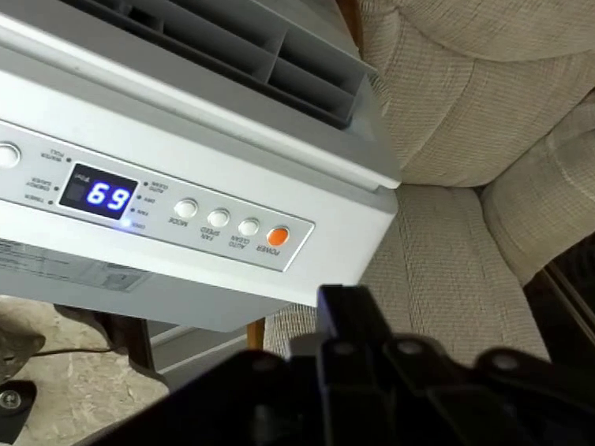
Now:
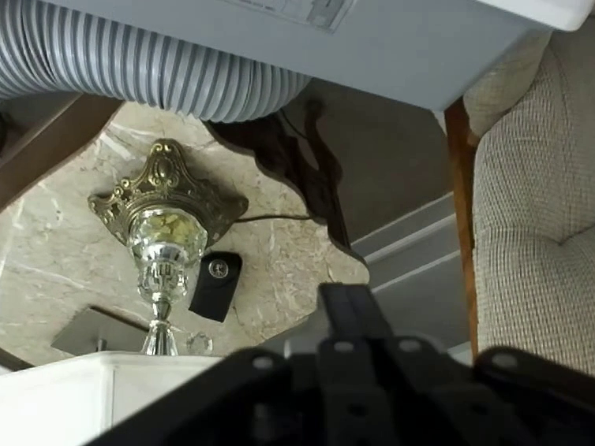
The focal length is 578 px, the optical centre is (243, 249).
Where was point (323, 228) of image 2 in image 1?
[124, 357]
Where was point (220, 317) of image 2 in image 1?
[10, 441]
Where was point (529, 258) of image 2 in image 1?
hidden
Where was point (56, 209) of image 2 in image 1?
out of view
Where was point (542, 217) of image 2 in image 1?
hidden
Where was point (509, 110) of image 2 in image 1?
hidden
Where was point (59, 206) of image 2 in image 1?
out of view
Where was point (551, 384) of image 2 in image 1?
on the gripper
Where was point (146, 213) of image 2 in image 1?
out of view
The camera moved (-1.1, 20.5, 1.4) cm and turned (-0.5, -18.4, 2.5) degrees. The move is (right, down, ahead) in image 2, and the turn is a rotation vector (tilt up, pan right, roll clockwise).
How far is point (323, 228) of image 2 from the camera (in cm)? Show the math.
Match in image 1: (124, 357)
Lens distortion: small
Without the rotation = (124, 357) rotated by (0.5, 18.4, -2.5) degrees = (316, 351)
Disparity in y = 351 - 228 = 123 px
Pixels from centre = 351 - 249 = 102 px
Depth = (focal length · move down - pixels from centre · move ahead) / disparity = (578 · 20.5 - 102 · 1.4) / 123 = (11849 - 142.8) / 123 = 11706.2 / 123 = 95.2 cm
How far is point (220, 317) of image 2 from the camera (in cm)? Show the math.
Match in image 1: (10, 441)
Lens distortion: small
Without the rotation = (10, 441) rotated by (0.5, 18.4, -2.5) degrees = (215, 428)
Disparity in y = 428 - 317 = 111 px
Pixels from centre = 428 - 249 = 179 px
Depth = (focal length · move down - pixels from centre · move ahead) / disparity = (578 · 20.5 - 179 · 1.4) / 111 = (11849 - 250.6) / 111 = 11598.4 / 111 = 104.5 cm
